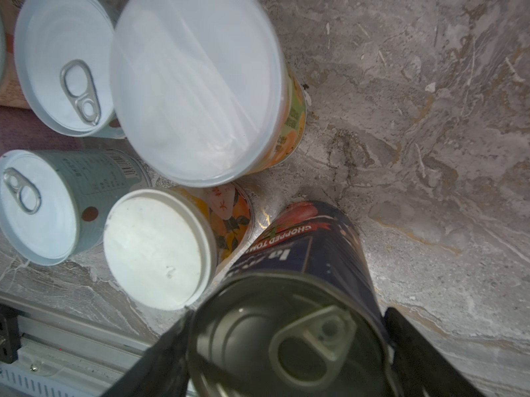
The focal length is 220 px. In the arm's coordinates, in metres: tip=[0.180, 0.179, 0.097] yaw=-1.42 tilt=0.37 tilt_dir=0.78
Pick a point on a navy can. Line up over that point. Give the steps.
Navy can: at (289, 327)
Going straight down, the gripper lands at: (285, 321)
Offset right in the image ≈ 0.006 m
Offset up in the image ≈ 0.013 m (measured in the arm's xy plane; from this camera angle, the point appears below the landing spot)
Image right, in the arm's axes = (cos(yaw), sin(yaw)) = (cos(-1.42), sin(-1.42)) = (0.150, -0.989)
Image up, in the arm's axes = (-sin(yaw), cos(yaw)) = (0.989, 0.150)
Move = offset right × image right + offset up × image up = 0.006 × (0.150, -0.989) + 0.013 × (0.989, 0.150) = (0.014, -0.004) m
New position = tip + move = (0.180, 0.179) + (0.014, -0.004) = (0.194, 0.175) m
Distance to move = √(0.014² + (-0.004)²) = 0.015 m
Lined up to begin with (within 0.02 m)? 0.015 < 0.02, so yes
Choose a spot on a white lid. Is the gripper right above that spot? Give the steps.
White lid: at (198, 66)
Going straight down, the gripper lands at: (285, 321)
Offset right in the image ≈ -0.033 m
Offset up in the image ≈ 0.096 m
Image right, in the arm's axes = (cos(yaw), sin(yaw)) = (cos(-1.42), sin(-1.42)) = (0.150, -0.989)
Image up, in the arm's axes = (-sin(yaw), cos(yaw)) = (0.989, 0.150)
Move = offset right × image right + offset up × image up = -0.033 × (0.150, -0.989) + 0.096 × (0.989, 0.150) = (0.090, 0.047) m
New position = tip + move = (0.180, 0.179) + (0.090, 0.047) = (0.270, 0.226) m
Distance to move = √(0.090² + 0.047²) = 0.102 m
Lined up (within 0.02 m)? 0.102 ≥ 0.02, so no
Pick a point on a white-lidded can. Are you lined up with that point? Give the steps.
White-lidded can: at (57, 191)
Going straight down, the gripper lands at: (285, 321)
Offset right in the image ≈ -0.156 m
Offset up in the image ≈ 0.044 m
Image right, in the arm's axes = (cos(yaw), sin(yaw)) = (cos(-1.42), sin(-1.42)) = (0.150, -0.989)
Image up, in the arm's axes = (-sin(yaw), cos(yaw)) = (0.989, 0.150)
Move = offset right × image right + offset up × image up = -0.156 × (0.150, -0.989) + 0.044 × (0.989, 0.150) = (0.020, 0.161) m
New position = tip + move = (0.180, 0.179) + (0.020, 0.161) = (0.200, 0.340) m
Distance to move = √(0.020² + 0.161²) = 0.162 m
Lined up (within 0.02 m)? 0.162 ≥ 0.02, so no
